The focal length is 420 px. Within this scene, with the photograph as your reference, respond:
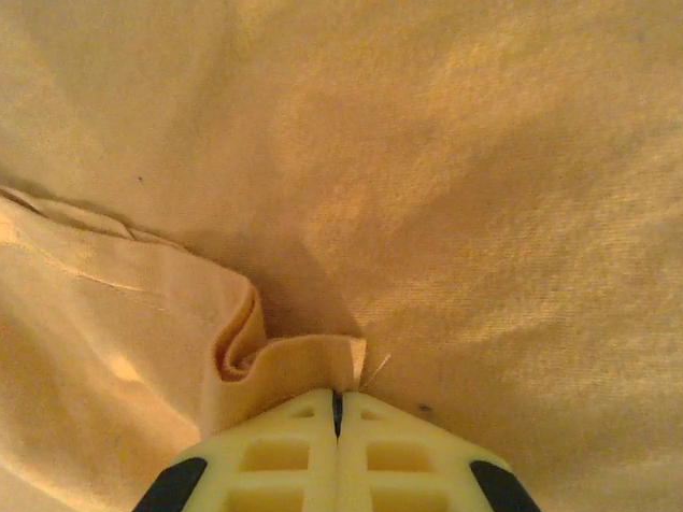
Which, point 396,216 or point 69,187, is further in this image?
point 69,187

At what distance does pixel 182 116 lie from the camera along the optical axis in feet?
0.32

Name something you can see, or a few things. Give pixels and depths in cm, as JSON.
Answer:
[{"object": "orange cloth", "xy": [283, 370], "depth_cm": 8.6}]

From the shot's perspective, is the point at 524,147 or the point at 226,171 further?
the point at 226,171

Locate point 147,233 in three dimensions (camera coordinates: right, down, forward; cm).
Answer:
(-4.9, -0.6, 10.6)

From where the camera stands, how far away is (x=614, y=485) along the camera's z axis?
79 millimetres

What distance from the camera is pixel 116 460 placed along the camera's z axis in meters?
0.12

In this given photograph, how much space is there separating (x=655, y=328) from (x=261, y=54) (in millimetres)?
88

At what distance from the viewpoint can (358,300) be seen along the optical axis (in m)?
0.09

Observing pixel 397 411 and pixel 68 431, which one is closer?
pixel 397 411

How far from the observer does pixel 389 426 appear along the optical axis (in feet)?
0.24

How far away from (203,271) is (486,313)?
0.205ft

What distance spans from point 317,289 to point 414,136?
37 mm

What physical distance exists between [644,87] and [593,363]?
1.82 inches

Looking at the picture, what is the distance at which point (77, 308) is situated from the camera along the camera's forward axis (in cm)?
11.3

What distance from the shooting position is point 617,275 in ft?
0.23

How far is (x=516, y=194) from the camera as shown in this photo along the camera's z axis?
74mm

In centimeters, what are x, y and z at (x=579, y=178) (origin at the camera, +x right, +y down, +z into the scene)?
(3.9, -1.3, 7.0)
